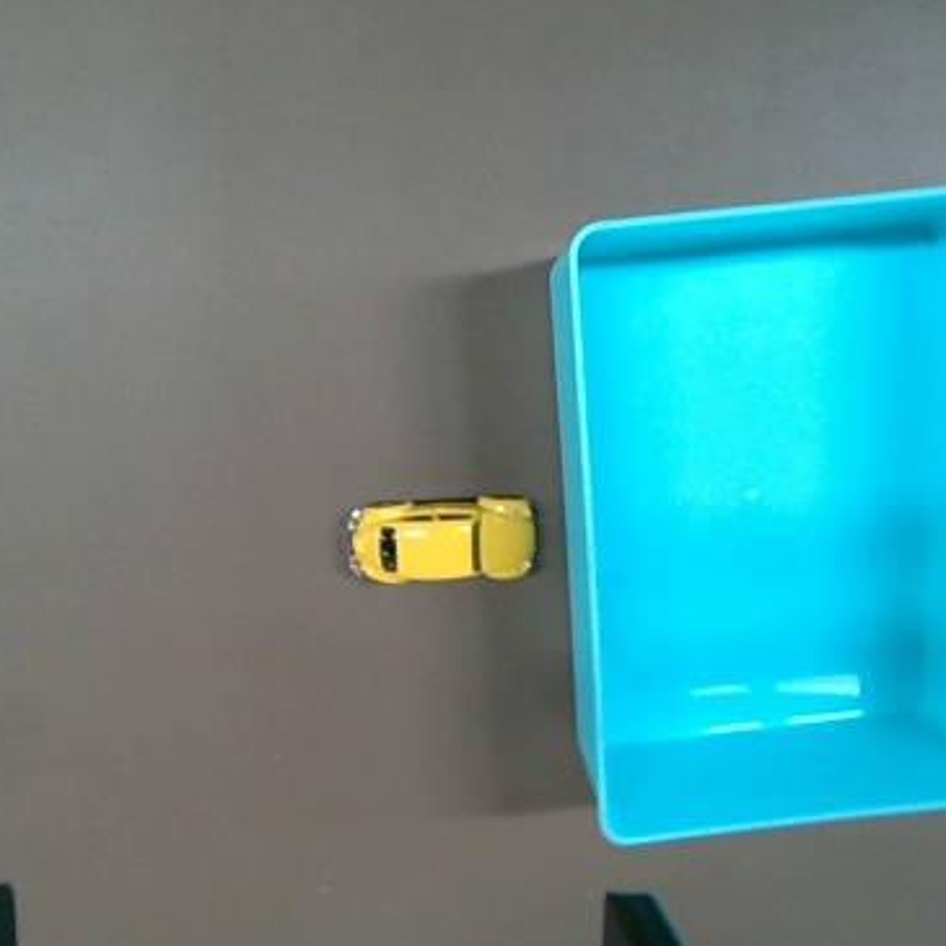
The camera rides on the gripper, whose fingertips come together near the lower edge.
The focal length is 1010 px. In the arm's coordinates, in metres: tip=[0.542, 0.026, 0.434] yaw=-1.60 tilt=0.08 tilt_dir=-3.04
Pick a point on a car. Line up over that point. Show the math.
Car: pixel (439, 540)
Where the gripper would land: (350, 508)
Offset right in the image: about 0.049 m
Offset up in the image: about -0.013 m
Image right, in the arm's axes = (cos(yaw), sin(yaw)) = (cos(-1.60), sin(-1.60)) = (-0.029, -1.000)
Image up, in the arm's axes = (-sin(yaw), cos(yaw)) = (1.000, -0.029)
Move = offset right * image right + offset up * image up = 0.049 * (-0.029, -1.000) + (-0.013) * (1.000, -0.029) = (-0.014, -0.049) m
Target = tip + move = (0.542, 0.026) + (-0.014, -0.049) = (0.528, -0.023) m
Distance to move = sqrt((-0.014)^2 + (-0.049)^2) = 0.051 m
Lined up to begin with (within 0.02 m)? 0.051 >= 0.02, so no
